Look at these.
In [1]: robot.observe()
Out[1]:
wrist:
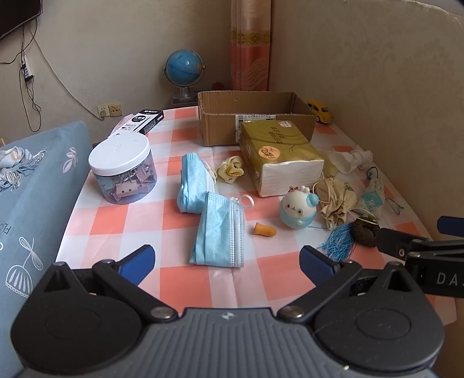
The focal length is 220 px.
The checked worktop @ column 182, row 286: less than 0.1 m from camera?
nope
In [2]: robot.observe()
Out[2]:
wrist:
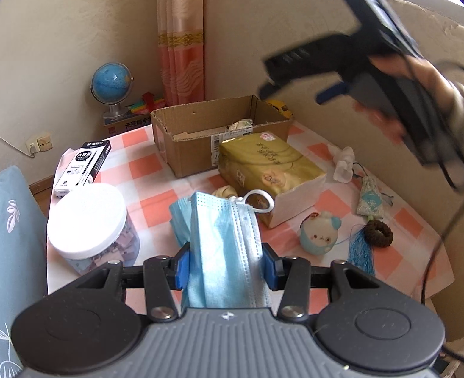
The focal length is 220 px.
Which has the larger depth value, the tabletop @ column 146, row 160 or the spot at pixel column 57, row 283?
the tabletop @ column 146, row 160
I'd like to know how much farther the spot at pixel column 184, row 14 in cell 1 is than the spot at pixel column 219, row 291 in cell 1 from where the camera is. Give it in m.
about 0.744 m
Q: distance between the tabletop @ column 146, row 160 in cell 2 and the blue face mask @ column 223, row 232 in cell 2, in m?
about 0.302 m
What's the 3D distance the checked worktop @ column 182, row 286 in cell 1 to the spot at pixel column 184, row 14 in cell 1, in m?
about 1.347 m
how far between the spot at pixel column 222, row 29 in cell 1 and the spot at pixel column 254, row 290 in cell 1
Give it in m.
about 1.352 m
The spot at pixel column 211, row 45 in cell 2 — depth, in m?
about 0.753 m
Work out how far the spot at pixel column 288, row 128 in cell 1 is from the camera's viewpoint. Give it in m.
about 0.356 m
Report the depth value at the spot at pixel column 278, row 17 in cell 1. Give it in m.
about 0.700 m
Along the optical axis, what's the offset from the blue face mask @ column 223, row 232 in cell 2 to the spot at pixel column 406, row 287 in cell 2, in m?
about 0.070 m
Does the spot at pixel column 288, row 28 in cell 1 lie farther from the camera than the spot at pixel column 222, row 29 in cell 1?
nope
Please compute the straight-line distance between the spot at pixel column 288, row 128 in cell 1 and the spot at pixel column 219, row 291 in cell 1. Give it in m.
about 0.274 m
